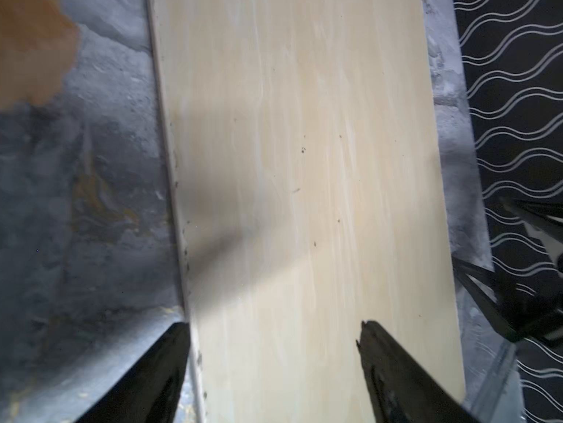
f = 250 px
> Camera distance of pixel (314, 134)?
181 mm
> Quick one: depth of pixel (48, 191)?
99 mm
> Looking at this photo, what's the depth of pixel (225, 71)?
142 mm
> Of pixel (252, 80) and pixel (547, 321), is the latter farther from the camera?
Yes
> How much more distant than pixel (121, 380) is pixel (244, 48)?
82 mm
